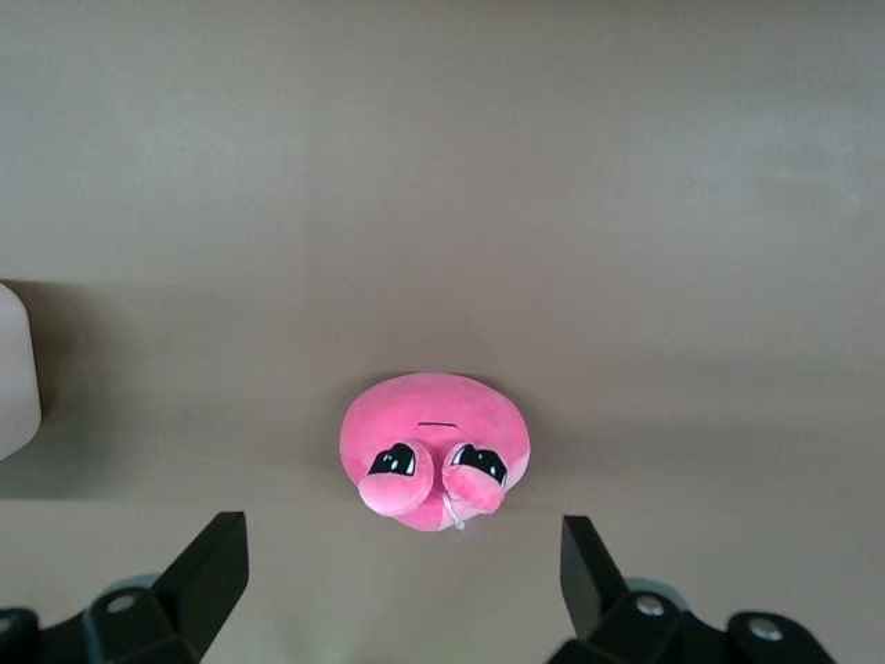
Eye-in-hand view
**Where is the toy left-right relative to the gripper fingers, and how far?**
Around 0.5 centimetres right.

**if the hand moves 20 centimetres straight ahead, does it still fall short of the toy
Yes or no?**
Yes

